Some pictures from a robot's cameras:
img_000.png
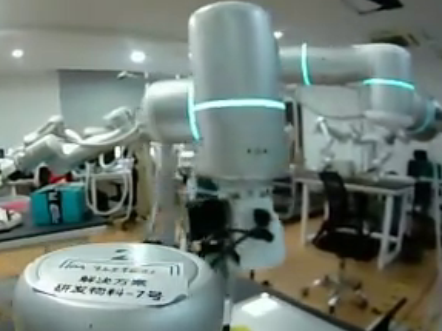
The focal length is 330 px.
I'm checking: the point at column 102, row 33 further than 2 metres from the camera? Yes
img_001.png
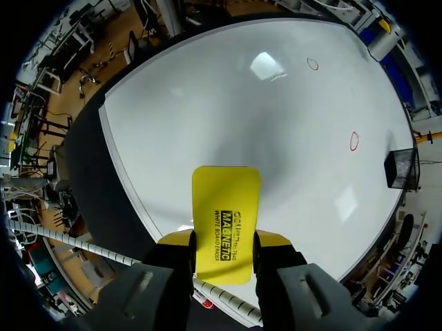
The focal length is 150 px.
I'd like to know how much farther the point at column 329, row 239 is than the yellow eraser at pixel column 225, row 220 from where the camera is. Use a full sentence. How much farther the point at column 329, row 239 is than the yellow eraser at pixel column 225, row 220 from the camera: 0.08 metres.
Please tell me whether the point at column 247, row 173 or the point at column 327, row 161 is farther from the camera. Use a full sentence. Between the point at column 247, row 173 and the point at column 327, row 161, the greater distance from the camera belongs to the point at column 327, row 161.
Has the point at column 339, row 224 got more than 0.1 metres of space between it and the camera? Yes
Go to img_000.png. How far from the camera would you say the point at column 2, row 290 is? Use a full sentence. The z-distance from the camera to the point at column 2, row 290 is 1.77 metres.
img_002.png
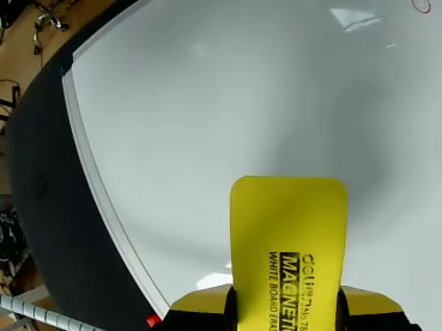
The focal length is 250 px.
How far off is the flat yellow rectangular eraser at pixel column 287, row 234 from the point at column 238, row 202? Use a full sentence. The distance separating the point at column 238, row 202 and the flat yellow rectangular eraser at pixel column 287, row 234 is roughly 0.02 metres.
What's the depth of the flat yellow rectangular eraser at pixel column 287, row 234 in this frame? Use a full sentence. Seen from the camera, the flat yellow rectangular eraser at pixel column 287, row 234 lies at a depth of 0.09 metres.
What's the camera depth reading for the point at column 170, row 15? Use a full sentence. The point at column 170, row 15 appears at a camera distance of 0.22 metres.
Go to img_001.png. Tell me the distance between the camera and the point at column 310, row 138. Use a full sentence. The range from the camera to the point at column 310, row 138 is 0.18 metres.
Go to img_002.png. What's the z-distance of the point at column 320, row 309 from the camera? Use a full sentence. The point at column 320, row 309 appears at a camera distance of 0.08 metres.
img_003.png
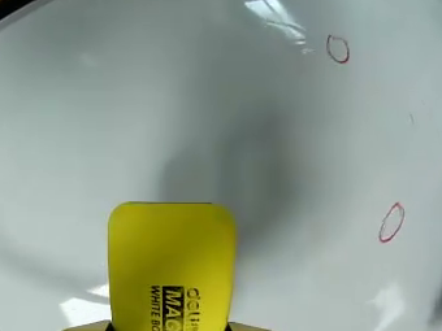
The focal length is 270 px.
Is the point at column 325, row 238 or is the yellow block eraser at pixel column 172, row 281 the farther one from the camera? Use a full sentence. Checking the point at column 325, row 238 against the yellow block eraser at pixel column 172, row 281, the farther from the camera turns out to be the point at column 325, row 238.
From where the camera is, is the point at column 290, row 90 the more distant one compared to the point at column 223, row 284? Yes
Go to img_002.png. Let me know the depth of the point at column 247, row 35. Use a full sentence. The point at column 247, row 35 sits 0.20 metres from the camera.
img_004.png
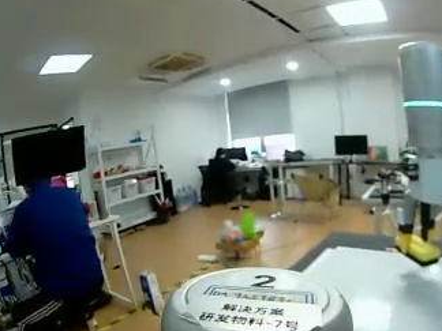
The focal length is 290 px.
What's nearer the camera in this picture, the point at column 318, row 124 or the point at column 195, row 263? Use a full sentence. Between the point at column 195, row 263 and the point at column 318, row 124, the nearer to the camera turns out to be the point at column 195, row 263.
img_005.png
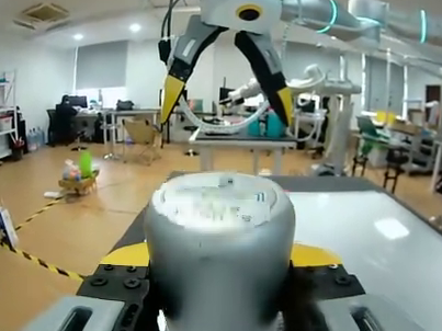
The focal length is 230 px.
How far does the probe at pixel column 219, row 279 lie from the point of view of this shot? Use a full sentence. Relative to the camera, the probe at pixel column 219, row 279 sits at a depth of 0.06 metres.
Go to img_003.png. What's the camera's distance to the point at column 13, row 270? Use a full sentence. From where the picture was taken, the point at column 13, row 270 is about 0.15 metres away.
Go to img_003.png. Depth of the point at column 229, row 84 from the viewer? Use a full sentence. The point at column 229, row 84 sits 0.20 metres from the camera.
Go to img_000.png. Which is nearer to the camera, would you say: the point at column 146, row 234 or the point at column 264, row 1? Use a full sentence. When the point at column 146, row 234 and the point at column 264, row 1 are compared by distance to the camera, the closer is the point at column 146, row 234.
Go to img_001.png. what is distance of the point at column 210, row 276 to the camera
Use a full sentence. Measured from the camera, the point at column 210, row 276 is 0.09 metres away.
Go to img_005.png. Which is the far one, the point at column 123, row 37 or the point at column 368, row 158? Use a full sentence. As for the point at column 123, row 37 and the point at column 368, row 158, the farther away is the point at column 123, row 37.
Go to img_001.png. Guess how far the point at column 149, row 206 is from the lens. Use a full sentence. Seen from the camera, the point at column 149, row 206 lies at a depth of 0.18 metres.
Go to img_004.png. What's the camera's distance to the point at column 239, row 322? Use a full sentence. The z-distance from the camera to the point at column 239, row 322 is 0.06 metres.
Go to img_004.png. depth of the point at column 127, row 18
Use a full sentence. The depth of the point at column 127, row 18 is 2.65 metres.
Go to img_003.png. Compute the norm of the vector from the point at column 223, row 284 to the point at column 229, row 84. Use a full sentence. In the real scene, the point at column 223, row 284 and the point at column 229, row 84 are separated by 0.15 metres, point to point.
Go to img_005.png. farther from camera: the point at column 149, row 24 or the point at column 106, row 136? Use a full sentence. Measured from the camera, the farther of the point at column 149, row 24 and the point at column 106, row 136 is the point at column 106, row 136.
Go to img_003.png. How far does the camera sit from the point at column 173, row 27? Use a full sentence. Measured from the camera, the point at column 173, row 27 is 0.20 metres away.
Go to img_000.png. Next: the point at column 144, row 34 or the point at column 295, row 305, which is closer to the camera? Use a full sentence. Of the point at column 144, row 34 and the point at column 295, row 305, the shallower in depth is the point at column 295, row 305.
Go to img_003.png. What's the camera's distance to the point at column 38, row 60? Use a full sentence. The depth of the point at column 38, row 60 is 0.17 metres.
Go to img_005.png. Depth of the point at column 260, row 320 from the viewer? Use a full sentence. The camera sees the point at column 260, row 320 at a depth of 0.07 metres.
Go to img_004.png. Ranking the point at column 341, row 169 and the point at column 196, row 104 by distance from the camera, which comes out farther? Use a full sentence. From the camera's viewpoint, the farther of the point at column 341, row 169 and the point at column 196, row 104 is the point at column 196, row 104.
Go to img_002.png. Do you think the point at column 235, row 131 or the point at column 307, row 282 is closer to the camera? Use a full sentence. Of the point at column 235, row 131 and the point at column 307, row 282, the one in front from the camera's view is the point at column 307, row 282.
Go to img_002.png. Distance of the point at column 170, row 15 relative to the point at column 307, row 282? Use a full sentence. Measured point to point, the point at column 307, row 282 and the point at column 170, row 15 are 0.25 metres apart.
